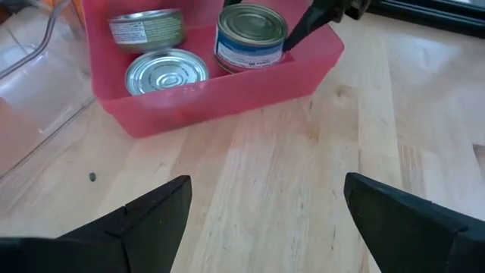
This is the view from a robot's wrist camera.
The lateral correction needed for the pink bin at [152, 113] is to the left.
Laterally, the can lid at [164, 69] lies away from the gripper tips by 0.098m left.
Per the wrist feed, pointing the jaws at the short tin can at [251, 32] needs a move up.
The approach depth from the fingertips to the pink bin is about 0.124m.
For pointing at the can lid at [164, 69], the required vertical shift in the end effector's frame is up.
